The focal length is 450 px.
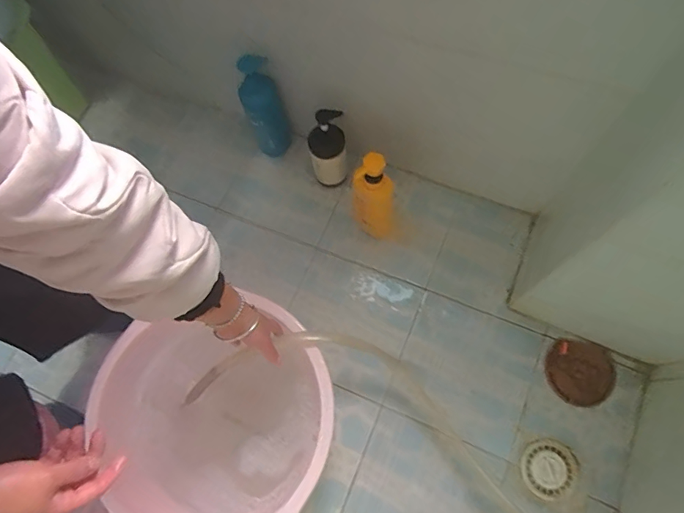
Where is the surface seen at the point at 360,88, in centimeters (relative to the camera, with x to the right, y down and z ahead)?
(3.3, -30.6, 81.4)

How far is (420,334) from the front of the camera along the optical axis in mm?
891

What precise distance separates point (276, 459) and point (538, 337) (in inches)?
21.20

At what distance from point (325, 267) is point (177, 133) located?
471 millimetres

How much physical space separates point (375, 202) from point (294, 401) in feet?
1.247

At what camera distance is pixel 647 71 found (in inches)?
23.10

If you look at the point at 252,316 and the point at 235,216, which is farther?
the point at 235,216

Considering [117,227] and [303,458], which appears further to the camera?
[303,458]

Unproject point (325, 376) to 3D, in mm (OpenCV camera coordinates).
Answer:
(-27, 190, 709)

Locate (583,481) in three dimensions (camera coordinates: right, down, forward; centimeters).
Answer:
(43.1, 40.1, 79.7)

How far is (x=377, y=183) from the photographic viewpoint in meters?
0.766

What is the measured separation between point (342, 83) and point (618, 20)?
16.77 inches

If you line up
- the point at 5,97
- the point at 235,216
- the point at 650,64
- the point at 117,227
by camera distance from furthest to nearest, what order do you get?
the point at 235,216 → the point at 650,64 → the point at 117,227 → the point at 5,97

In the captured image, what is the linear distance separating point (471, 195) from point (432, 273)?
0.198 meters

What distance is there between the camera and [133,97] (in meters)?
1.046

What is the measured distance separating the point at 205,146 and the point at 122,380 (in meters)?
0.535

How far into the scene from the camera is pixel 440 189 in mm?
977

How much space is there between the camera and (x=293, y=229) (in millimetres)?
970

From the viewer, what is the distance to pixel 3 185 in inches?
10.86

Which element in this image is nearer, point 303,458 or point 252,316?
point 252,316

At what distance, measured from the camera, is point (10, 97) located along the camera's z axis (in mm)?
270

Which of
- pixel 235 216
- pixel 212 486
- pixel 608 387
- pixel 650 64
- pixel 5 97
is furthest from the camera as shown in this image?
pixel 235 216

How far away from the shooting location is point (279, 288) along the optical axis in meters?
0.936
